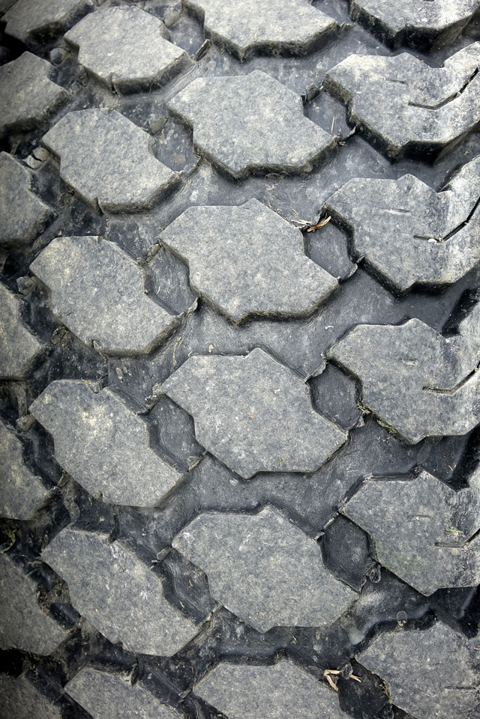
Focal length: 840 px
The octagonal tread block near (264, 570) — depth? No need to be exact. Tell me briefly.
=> About 0.27 m.
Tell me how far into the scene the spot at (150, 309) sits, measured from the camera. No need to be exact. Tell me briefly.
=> Approximately 0.28 m.
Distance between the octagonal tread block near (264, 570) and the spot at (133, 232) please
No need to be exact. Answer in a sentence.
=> It's about 0.12 m.
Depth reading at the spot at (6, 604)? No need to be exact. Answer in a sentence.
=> I'd say 0.31 m.
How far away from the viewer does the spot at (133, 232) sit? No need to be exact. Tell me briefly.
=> 0.30 m from the camera.
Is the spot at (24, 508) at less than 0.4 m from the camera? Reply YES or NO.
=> YES
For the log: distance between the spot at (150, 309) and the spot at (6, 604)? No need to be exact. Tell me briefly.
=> Around 0.13 m, point to point.
